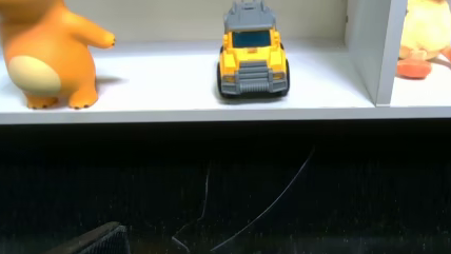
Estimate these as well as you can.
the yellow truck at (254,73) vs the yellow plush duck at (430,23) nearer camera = yellow truck
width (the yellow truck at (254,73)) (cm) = 5
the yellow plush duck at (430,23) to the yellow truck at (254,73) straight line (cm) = 19
